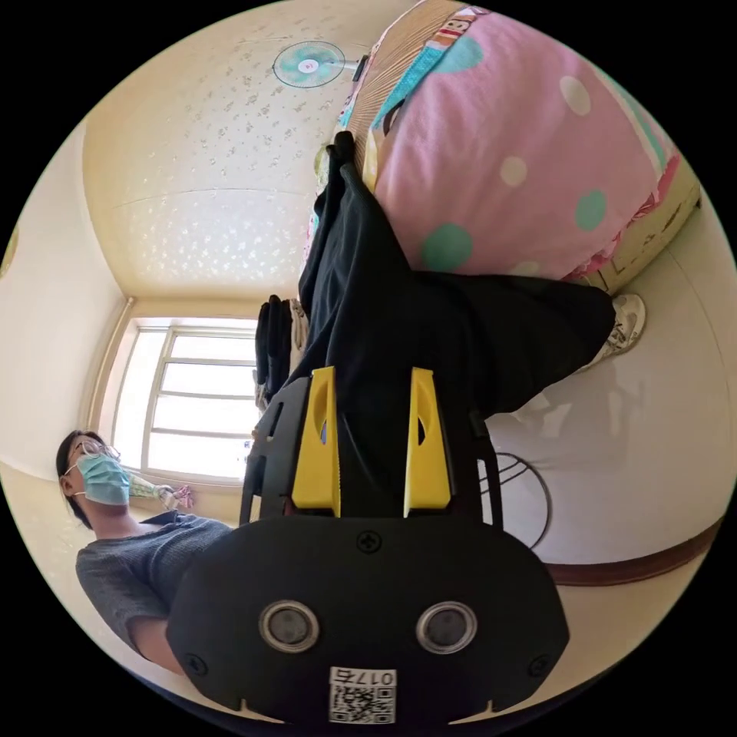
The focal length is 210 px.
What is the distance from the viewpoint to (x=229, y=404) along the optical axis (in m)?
1.97

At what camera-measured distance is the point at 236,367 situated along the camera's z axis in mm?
2145

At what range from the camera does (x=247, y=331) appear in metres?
2.30

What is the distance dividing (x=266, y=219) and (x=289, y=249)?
1.237 feet

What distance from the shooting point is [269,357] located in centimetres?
73.7

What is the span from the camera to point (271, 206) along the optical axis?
1.31 meters

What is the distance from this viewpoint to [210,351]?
2120mm

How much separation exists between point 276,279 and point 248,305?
0.51 meters

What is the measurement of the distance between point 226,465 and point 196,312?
1777 millimetres

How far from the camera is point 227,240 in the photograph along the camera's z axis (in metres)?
1.50

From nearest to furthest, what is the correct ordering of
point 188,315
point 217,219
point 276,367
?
point 276,367, point 217,219, point 188,315

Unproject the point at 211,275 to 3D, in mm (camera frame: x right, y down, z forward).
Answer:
(-1718, -1100, 1808)

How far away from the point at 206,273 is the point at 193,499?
2.27 metres

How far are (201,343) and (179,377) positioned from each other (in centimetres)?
49.2

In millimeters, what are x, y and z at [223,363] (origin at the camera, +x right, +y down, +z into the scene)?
(-1648, -155, 2102)

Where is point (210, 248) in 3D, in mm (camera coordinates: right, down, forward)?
(-1534, -1245, 1512)

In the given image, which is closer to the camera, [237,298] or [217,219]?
[217,219]

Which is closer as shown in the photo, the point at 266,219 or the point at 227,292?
the point at 266,219

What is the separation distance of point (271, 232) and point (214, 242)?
59.3 cm

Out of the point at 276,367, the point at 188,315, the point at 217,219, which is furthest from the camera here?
the point at 188,315

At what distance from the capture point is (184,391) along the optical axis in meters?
1.84

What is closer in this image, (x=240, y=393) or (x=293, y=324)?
(x=293, y=324)

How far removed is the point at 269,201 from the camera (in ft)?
4.17
